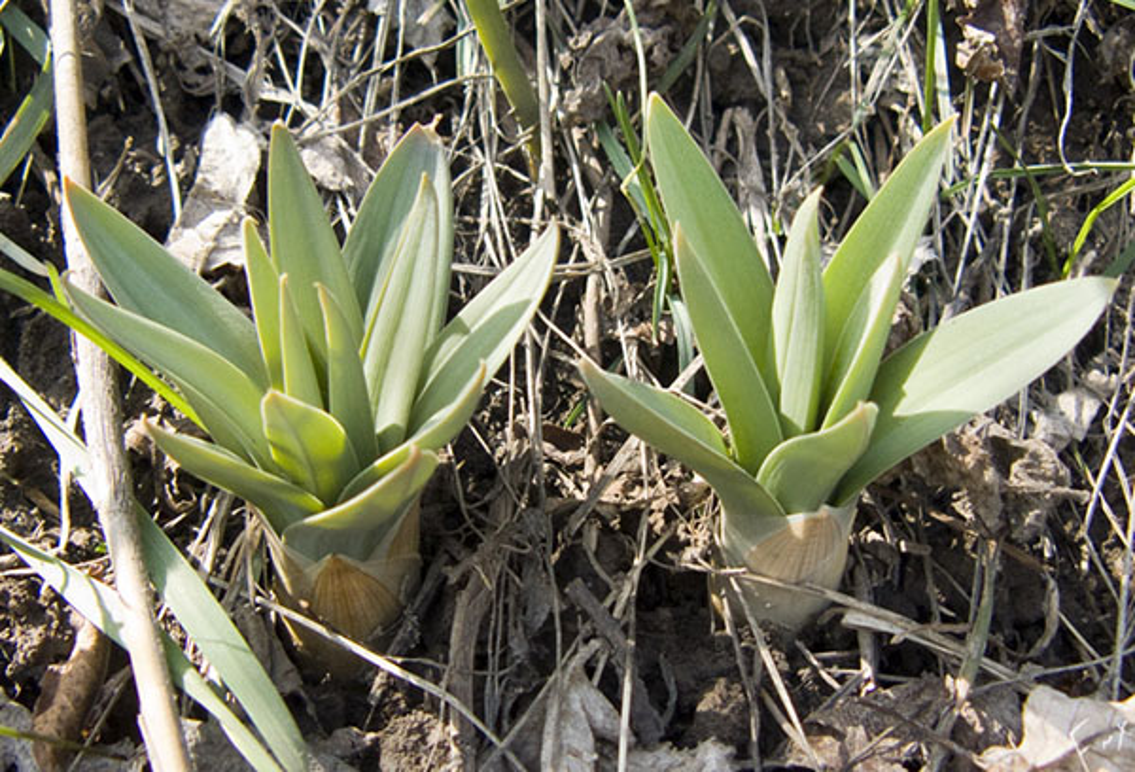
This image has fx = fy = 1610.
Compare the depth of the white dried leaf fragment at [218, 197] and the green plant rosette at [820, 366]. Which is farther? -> the white dried leaf fragment
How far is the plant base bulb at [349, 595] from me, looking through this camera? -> 38.5 centimetres
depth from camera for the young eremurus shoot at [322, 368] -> 37.7 centimetres
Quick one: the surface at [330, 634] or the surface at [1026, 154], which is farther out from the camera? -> the surface at [1026, 154]
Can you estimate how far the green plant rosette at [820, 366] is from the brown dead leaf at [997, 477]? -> 7.1 centimetres
